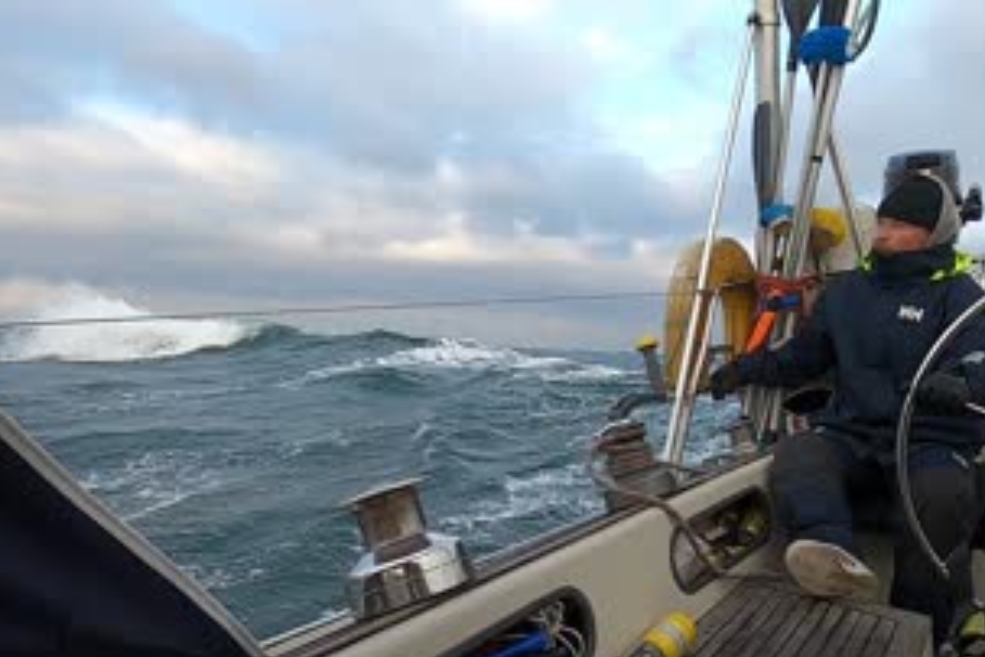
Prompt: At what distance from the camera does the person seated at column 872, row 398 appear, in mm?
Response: 3714 mm

